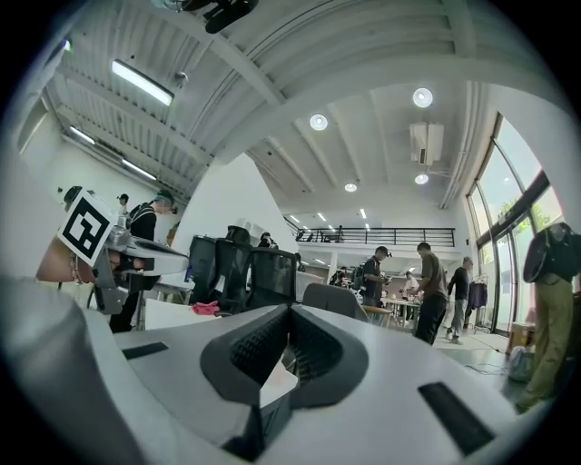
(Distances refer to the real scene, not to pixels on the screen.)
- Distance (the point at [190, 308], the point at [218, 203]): 7.0 feet
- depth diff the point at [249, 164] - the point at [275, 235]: -3.4 feet
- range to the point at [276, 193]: 23.8 feet
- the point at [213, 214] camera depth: 7.4 feet
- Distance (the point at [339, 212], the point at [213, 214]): 19.4 feet
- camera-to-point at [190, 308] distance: 2.1 feet
